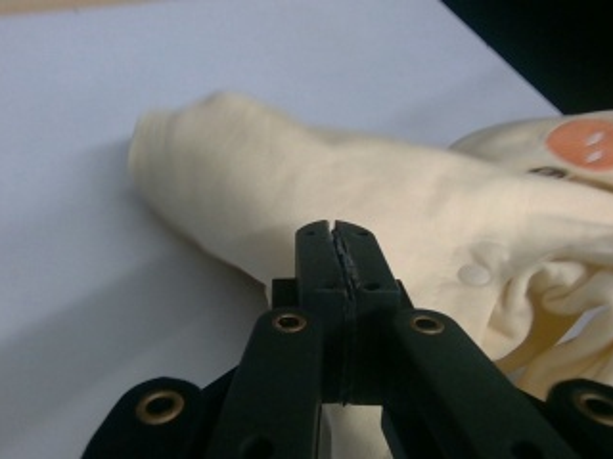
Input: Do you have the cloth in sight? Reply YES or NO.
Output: YES
